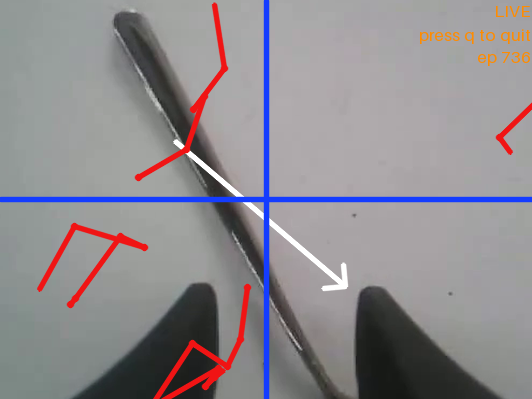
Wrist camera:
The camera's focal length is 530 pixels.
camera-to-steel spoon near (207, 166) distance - 7.3 inches
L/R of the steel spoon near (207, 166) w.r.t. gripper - left
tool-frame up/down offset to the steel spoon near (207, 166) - up: 0.9 inches
